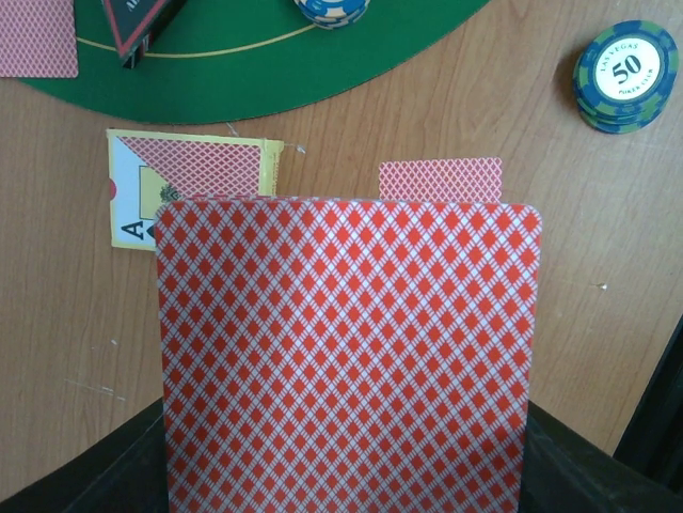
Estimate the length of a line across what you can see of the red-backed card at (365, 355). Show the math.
Physical span ≈ 6.1 cm
Endpoints: (162, 355), (529, 356)
Span in the image = √((529 − 162)² + (356 − 355)²) = 367 px
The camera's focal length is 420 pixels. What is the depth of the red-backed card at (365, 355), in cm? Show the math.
Distance = focal length × physical span / span in the image = 420 × 6.1 / 367 = 7.0 cm
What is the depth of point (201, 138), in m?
0.213
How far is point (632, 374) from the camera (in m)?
0.223
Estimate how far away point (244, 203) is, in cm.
6.8
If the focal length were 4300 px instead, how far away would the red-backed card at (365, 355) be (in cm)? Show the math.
Distance = focal length × physical span / span in the image = 4300 × 6.1 / 367 = 71.5 cm
